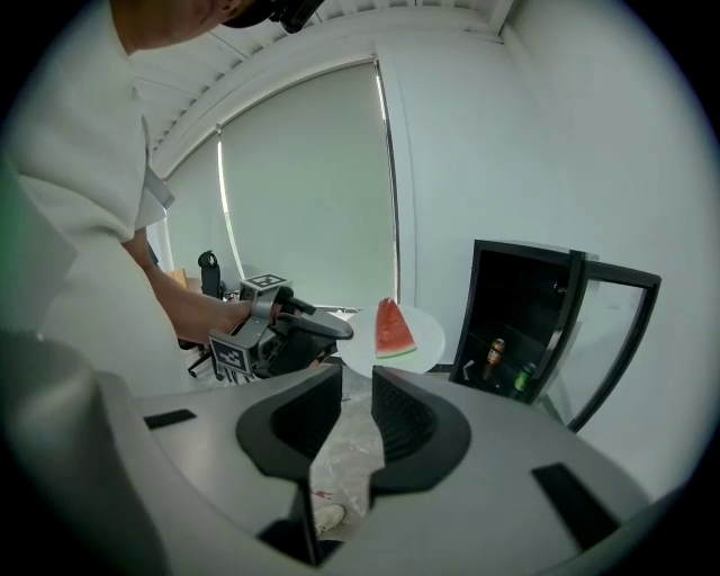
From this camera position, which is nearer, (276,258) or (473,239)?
(473,239)

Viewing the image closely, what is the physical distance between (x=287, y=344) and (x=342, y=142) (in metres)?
1.357

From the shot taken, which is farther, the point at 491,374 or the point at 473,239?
the point at 473,239

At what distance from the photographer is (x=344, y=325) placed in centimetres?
24.8

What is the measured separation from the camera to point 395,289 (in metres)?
1.270

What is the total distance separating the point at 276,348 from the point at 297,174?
1.418 meters

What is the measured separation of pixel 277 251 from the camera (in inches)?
57.82

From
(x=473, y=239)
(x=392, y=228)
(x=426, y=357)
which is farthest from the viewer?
(x=392, y=228)

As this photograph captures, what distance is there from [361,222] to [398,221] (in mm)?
302

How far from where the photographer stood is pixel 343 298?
56.42 inches

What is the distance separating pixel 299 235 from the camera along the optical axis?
1.345m

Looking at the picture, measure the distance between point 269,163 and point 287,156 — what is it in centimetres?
20.5

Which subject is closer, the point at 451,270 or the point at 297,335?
the point at 297,335

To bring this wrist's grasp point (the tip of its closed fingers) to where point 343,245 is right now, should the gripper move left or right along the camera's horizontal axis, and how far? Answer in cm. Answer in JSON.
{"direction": "left", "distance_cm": 12.0}

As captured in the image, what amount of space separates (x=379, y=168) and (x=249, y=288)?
45.16 inches

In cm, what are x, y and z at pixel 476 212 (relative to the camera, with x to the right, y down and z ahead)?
(67.5, -43.4, 83.2)

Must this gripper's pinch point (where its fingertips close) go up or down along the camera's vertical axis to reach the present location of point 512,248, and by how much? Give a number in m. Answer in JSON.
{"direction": "up", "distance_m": 0.176}

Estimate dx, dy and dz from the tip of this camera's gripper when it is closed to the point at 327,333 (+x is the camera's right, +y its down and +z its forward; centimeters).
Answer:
(-4.0, 1.5, 13.3)

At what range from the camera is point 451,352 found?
3.824ft

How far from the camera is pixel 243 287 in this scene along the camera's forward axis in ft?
0.802

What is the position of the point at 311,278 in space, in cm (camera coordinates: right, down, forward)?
(-43.3, -7.1, 145.6)

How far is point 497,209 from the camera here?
787 mm

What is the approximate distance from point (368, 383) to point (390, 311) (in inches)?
50.71

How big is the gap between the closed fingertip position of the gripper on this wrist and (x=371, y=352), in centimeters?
12.5

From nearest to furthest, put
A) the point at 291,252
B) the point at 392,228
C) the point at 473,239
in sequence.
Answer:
the point at 473,239, the point at 392,228, the point at 291,252

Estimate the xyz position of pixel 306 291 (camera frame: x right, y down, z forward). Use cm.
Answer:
(-49.6, 5.0, 152.1)

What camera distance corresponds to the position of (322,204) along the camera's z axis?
1200 millimetres
